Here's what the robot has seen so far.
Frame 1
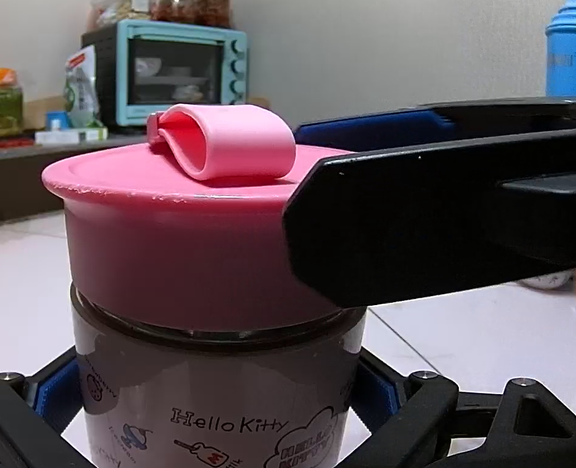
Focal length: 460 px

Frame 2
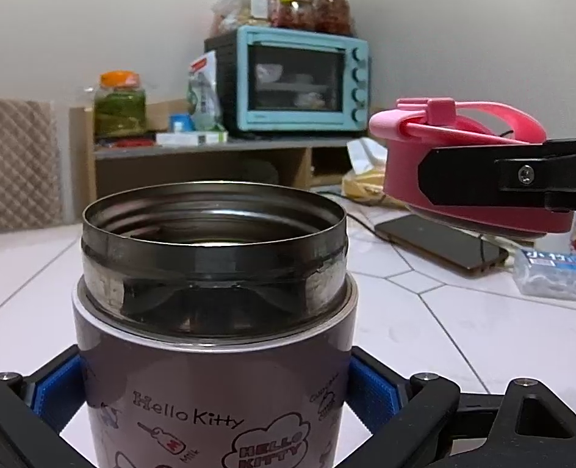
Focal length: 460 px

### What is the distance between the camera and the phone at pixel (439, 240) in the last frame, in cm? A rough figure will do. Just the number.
51

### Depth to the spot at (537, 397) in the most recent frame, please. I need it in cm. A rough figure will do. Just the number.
9

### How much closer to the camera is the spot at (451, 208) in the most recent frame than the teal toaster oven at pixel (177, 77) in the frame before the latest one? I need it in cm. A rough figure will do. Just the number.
110

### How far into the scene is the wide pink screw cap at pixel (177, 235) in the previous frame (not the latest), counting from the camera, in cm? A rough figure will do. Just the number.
8

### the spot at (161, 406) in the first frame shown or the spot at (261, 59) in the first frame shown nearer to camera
spot at (161, 406) in the first frame shown

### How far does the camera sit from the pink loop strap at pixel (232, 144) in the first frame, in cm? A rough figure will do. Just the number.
10

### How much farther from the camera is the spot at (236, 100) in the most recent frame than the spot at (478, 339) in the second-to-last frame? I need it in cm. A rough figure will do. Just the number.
87

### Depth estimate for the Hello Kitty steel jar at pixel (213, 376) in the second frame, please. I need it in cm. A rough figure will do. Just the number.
9

